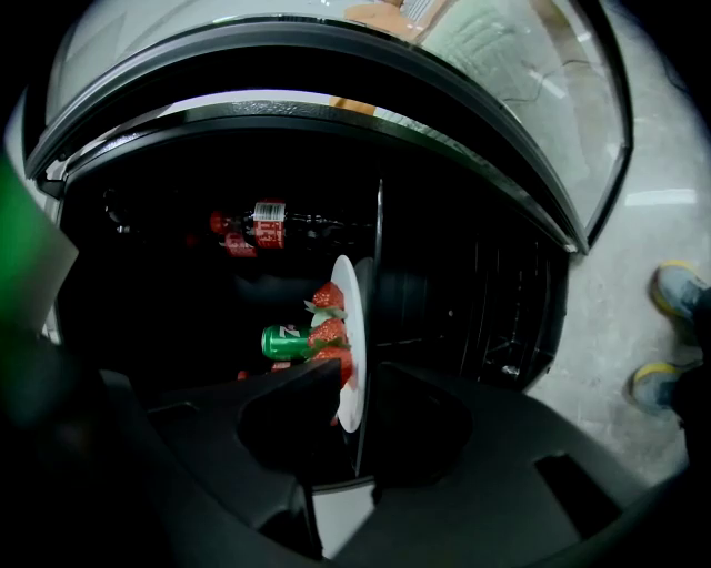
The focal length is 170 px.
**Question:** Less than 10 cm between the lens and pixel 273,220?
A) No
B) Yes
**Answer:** A) No

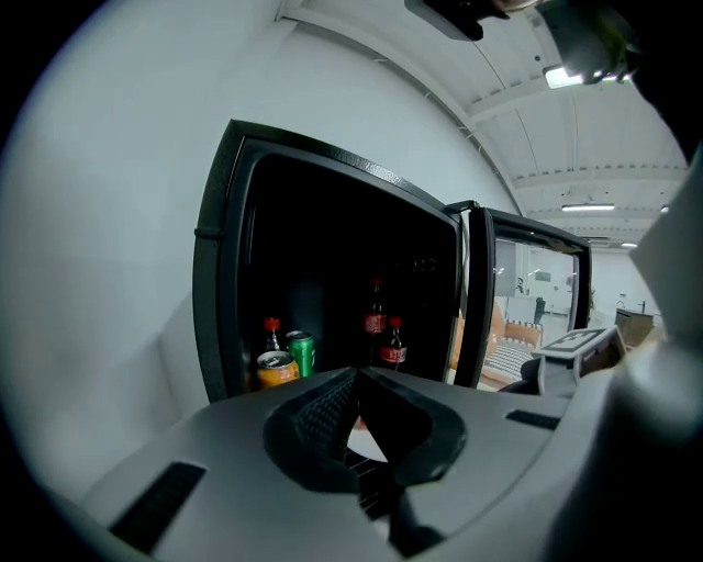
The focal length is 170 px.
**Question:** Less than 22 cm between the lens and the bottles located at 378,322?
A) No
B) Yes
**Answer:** A) No

